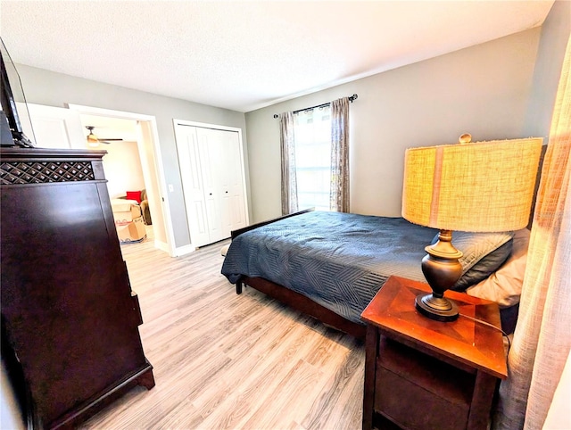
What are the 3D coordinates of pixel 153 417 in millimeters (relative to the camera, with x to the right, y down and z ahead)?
(-724, 1112, 1186)

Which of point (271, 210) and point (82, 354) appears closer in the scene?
point (82, 354)

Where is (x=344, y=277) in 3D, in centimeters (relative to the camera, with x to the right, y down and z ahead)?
(41, 42, 147)

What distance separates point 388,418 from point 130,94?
13.3ft

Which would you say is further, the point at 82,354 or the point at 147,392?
the point at 147,392

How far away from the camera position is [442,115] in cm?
249

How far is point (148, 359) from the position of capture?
157cm

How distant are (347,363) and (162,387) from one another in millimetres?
1194

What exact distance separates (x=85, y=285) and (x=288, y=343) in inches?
52.4

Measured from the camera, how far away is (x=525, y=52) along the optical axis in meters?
2.00

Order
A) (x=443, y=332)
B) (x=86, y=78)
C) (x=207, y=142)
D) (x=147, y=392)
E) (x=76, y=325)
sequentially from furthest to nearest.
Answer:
(x=207, y=142)
(x=86, y=78)
(x=147, y=392)
(x=76, y=325)
(x=443, y=332)

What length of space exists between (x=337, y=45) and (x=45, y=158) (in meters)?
2.38

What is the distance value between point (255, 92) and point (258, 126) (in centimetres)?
100

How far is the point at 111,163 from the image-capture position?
6328 mm

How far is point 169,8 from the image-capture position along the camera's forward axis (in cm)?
153

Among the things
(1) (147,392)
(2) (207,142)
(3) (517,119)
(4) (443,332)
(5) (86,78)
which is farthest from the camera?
(2) (207,142)

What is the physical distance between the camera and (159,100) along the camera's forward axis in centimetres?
315

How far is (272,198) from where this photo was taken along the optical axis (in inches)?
171

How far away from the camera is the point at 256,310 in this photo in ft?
6.75

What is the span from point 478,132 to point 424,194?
235 cm

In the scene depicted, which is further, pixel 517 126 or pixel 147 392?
pixel 517 126

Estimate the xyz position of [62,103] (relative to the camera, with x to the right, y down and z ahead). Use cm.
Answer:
(-248, -125, 240)

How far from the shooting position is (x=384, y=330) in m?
0.90
